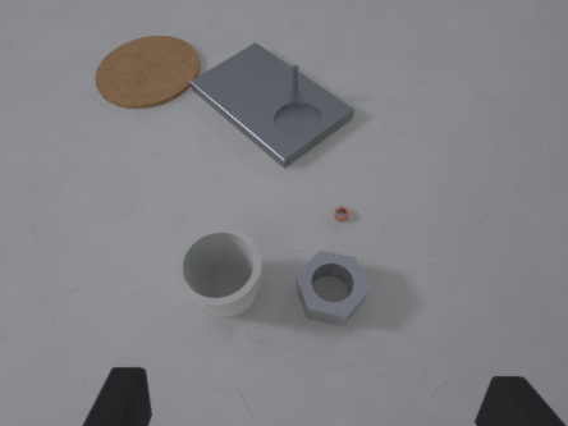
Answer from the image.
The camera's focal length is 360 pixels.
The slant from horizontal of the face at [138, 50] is 0 degrees.
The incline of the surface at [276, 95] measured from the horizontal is 0 degrees.
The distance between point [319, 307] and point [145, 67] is 28.8 cm.
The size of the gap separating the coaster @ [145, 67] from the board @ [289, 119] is 0.5 cm.
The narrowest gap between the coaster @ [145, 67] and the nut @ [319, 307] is 20.5 cm.
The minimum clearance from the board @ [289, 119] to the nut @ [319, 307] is 8.5 cm.
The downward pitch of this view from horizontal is 57 degrees.
